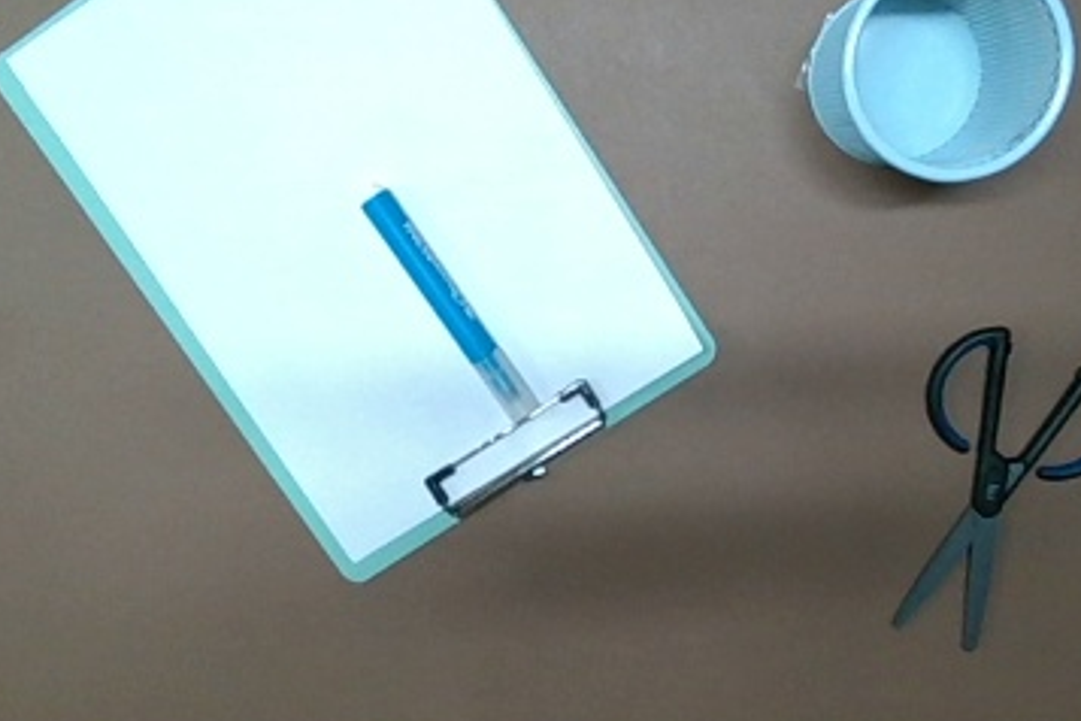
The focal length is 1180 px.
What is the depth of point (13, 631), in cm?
61.0
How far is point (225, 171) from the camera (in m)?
0.564
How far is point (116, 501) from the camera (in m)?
0.596
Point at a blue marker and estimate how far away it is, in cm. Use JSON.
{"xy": [383, 210], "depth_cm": 55.2}
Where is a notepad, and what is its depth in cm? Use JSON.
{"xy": [310, 53], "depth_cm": 55.2}
